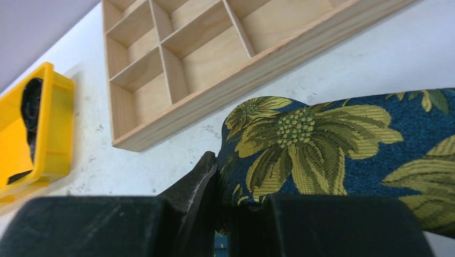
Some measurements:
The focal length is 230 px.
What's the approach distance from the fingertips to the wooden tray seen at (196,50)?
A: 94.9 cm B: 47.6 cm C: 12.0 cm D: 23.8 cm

D

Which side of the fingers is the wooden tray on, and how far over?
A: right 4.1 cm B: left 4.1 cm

B

